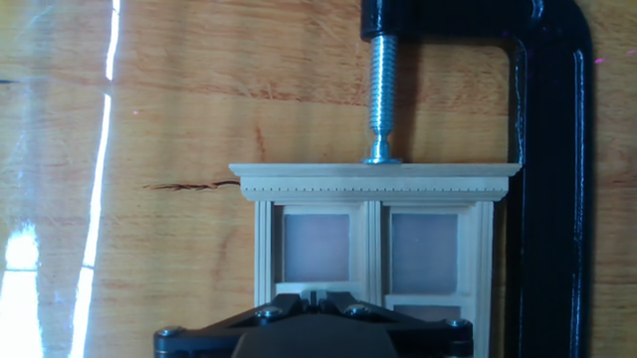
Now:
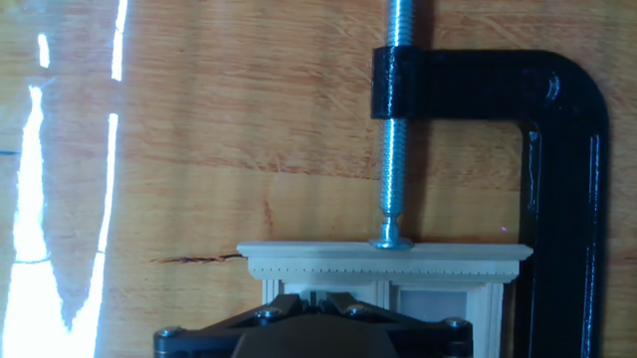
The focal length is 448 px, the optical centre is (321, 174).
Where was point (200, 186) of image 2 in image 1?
[193, 113]
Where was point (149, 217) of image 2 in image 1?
[142, 144]
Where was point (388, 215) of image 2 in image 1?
[379, 132]
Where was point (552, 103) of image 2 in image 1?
[537, 24]
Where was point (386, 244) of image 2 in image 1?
[377, 159]
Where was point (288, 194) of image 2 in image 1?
[279, 121]
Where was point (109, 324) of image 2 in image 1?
[101, 253]
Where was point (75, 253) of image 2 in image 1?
[67, 180]
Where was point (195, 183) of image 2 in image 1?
[188, 110]
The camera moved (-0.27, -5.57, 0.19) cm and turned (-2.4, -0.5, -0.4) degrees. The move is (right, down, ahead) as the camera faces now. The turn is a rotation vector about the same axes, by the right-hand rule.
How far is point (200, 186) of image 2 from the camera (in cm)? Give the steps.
Match in image 1: (193, 113)
Lens distortion: small
Corrected for the turn = (193, 113) rotated by (2.4, 0.5, 0.4) degrees = (197, 93)
Parallax in y = 93 - 186 = -93 px
Pixels from centre = 93 - 174 = -81 px
Depth = (focal length · move down - pixels from centre · move ahead) / parallax = (448 · (-5.57) - (-81) · 0.19) / (-93) = (-2495.36 - (-15.39)) / (-93) = -2479.97 / (-93) = 26.7 cm
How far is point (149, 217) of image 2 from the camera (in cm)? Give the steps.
Match in image 1: (142, 144)
Lens distortion: small
Corrected for the turn = (142, 144) rotated by (2.4, 0.5, 0.4) degrees = (146, 124)
Parallax in y = 124 - 217 = -93 px
Pixels from centre = 124 - 174 = -50 px
Depth = (focal length · move down - pixels from centre · move ahead) / parallax = (448 · (-5.57) - (-50) · 0.19) / (-93) = (-2495.36 - (-9.5)) / (-93) = -2485.86 / (-93) = 26.7 cm
